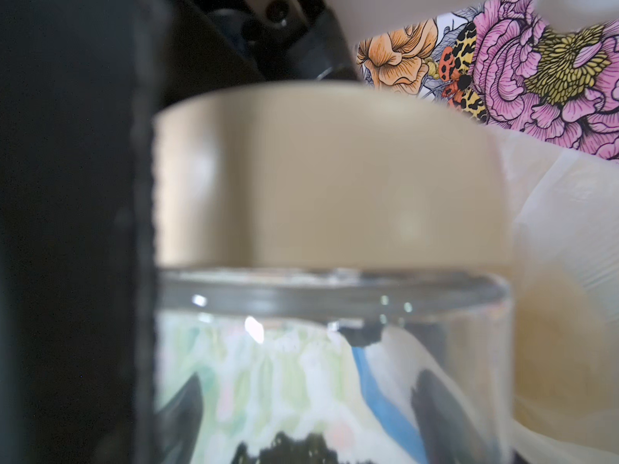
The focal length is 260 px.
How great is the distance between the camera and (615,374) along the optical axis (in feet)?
0.72

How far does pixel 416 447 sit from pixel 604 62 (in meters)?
0.47

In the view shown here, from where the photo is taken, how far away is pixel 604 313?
251 mm

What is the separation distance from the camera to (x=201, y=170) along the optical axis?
7.8 cm

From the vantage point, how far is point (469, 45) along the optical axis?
0.46m

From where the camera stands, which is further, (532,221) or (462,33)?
(462,33)

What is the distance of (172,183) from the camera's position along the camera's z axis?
76 mm

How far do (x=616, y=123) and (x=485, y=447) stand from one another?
15.80 inches

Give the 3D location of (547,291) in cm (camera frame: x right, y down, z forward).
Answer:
(27.2, 6.3, 29.6)

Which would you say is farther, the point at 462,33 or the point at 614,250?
the point at 462,33

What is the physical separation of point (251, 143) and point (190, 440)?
0.294ft

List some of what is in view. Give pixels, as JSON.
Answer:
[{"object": "lid", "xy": [324, 173]}, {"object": "tea leaves", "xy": [291, 449]}]

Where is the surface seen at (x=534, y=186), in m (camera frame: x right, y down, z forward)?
(0.220, -0.041, 0.258)

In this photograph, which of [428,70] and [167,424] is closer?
[167,424]

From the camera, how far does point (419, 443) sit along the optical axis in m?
0.16

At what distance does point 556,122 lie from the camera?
15.32 inches

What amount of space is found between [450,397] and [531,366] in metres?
0.20

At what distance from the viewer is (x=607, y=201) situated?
237 millimetres
